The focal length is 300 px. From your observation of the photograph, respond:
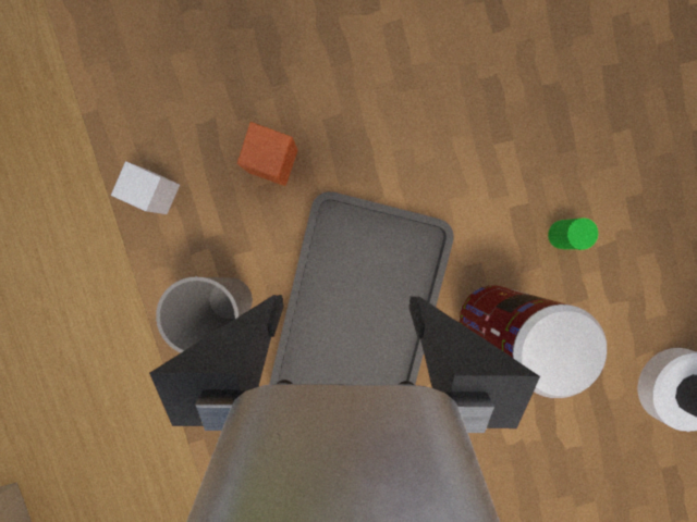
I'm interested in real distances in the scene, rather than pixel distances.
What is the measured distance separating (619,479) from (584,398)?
0.112 m

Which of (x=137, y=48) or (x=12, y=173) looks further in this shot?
(x=12, y=173)

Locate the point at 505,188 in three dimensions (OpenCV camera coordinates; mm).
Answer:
(173, -80, 326)

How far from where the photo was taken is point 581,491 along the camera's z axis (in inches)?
13.89

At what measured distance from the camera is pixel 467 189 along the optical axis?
0.324m

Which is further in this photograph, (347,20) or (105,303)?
(105,303)

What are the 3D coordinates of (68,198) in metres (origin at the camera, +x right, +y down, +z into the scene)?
(-1.038, -0.232, 1.095)

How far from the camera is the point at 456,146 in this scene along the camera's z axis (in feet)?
1.052

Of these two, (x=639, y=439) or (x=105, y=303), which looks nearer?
(x=639, y=439)

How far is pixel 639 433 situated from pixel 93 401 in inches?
62.73

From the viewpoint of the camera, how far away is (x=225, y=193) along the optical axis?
0.315m

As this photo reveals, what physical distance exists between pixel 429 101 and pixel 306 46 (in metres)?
0.141

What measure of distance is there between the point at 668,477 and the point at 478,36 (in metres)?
0.559

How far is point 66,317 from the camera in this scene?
1123mm

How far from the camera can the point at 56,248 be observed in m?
1.105

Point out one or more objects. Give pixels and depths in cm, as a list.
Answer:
- cube (268, 153): 27.4 cm
- tray (361, 293): 32.4 cm
- block (145, 189): 27.8 cm
- cap (573, 234): 30.2 cm
- cup (199, 309): 29.9 cm
- can (539, 336): 22.3 cm

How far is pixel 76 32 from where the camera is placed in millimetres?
299

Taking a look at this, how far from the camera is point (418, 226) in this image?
0.322 meters
